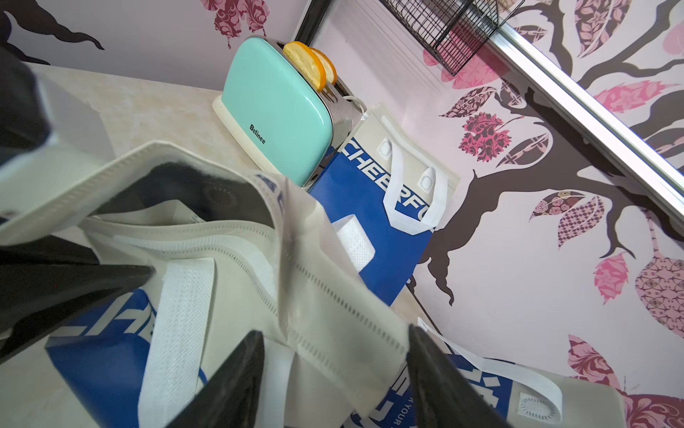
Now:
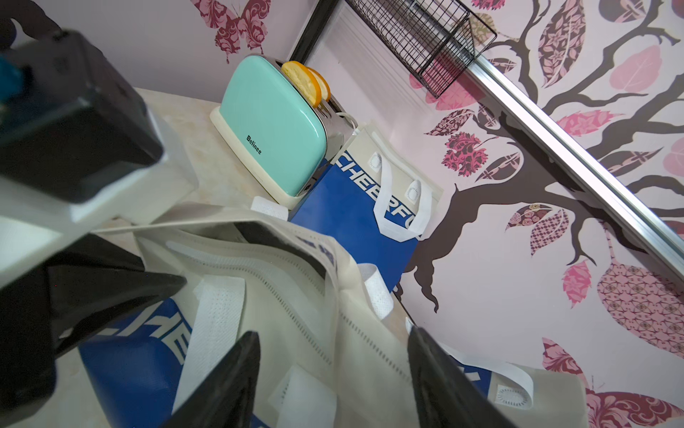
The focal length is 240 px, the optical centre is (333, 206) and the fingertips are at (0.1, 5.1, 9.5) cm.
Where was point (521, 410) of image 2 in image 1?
[548, 424]
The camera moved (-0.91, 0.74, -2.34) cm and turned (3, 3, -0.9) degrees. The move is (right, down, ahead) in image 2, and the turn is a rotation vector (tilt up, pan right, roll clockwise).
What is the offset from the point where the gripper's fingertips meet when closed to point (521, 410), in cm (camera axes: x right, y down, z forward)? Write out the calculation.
Match in image 1: (548, 424)
Lens distortion: small
Corrected for the turn = (548, 424) rotated by (-3, -3, 0.9) degrees = (533, 441)
Parallax in y = 441 - 410 = 31 px
Pixels from centre = 441 - 206 = 235 px
Depth = (focal length * move down - pixels from centre * move ahead) / parallax = (240 * 0.74 - 235 * (-2.34)) / 31 = (177.6 - (-549.9)) / 31 = 727.5 / 31 = 23.5 cm
Right of the camera ≈ 18.4 cm
Down from the camera ≈ 18.7 cm
From the fingertips = (right, down, depth) - fingertips = (18.4, 18.7, 23.5) - (0.1, 5.1, 9.5) = (18.3, 13.6, 14.0) cm
Between the fingers? no
